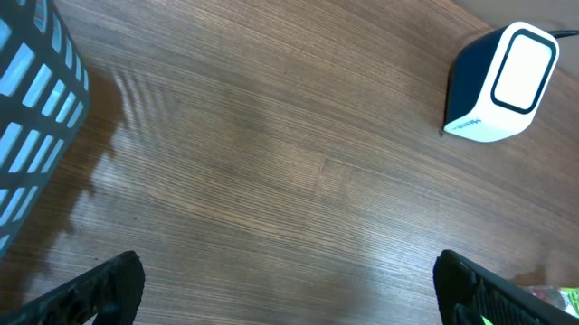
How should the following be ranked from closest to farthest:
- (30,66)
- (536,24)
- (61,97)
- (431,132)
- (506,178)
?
(30,66)
(61,97)
(431,132)
(506,178)
(536,24)

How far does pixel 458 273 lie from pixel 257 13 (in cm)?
32.6

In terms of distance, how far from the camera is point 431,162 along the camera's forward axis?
0.378 metres

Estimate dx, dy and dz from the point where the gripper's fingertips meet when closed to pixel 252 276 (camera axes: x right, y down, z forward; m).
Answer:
(-0.037, 0.081, 0.202)

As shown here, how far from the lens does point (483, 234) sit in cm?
39.2

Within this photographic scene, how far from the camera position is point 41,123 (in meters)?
0.194

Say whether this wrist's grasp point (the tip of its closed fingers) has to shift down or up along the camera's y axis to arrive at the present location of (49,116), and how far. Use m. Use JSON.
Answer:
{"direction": "up", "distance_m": 0.066}

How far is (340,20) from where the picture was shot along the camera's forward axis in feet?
1.174

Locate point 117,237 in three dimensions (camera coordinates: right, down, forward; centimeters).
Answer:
(-15.8, 6.8, 26.4)

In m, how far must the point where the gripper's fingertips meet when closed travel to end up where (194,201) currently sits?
0.213

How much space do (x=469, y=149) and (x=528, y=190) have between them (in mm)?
123

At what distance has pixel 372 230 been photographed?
0.342m

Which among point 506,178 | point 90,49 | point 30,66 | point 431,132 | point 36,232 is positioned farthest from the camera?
point 506,178

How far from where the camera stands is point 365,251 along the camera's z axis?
33.8 centimetres

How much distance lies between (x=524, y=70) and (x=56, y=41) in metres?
0.443

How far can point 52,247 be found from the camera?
0.818ft

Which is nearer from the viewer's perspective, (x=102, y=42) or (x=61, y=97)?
(x=61, y=97)

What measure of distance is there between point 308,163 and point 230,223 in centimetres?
10.5

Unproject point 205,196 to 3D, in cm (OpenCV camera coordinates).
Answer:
(-8.4, 3.3, 29.1)

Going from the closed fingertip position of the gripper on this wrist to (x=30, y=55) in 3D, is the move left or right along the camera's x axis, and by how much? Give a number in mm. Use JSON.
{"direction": "left", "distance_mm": 138}

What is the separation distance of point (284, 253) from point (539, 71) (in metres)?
0.360

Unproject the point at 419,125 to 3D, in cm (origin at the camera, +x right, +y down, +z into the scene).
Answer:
(16.6, -5.0, 37.7)

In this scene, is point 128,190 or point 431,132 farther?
point 431,132

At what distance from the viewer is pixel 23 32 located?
0.146 m

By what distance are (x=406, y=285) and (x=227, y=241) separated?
221 mm

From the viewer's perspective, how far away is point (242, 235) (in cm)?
29.8
